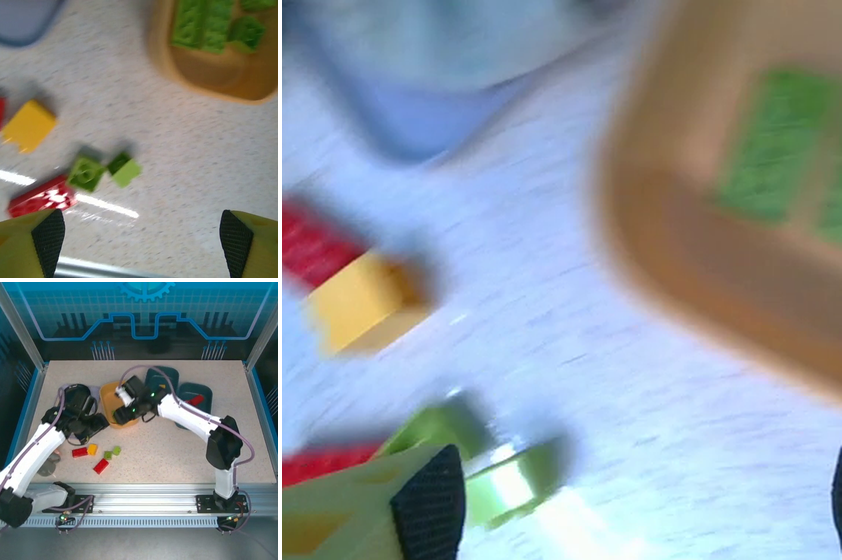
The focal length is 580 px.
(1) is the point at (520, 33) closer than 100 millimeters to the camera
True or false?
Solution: false
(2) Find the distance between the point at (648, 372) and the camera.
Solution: 255 millimeters
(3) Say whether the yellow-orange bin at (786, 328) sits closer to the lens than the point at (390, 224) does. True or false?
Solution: true
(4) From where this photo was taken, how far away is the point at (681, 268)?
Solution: 243 millimeters
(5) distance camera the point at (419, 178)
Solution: 305 millimeters
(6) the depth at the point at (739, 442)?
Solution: 239 millimeters
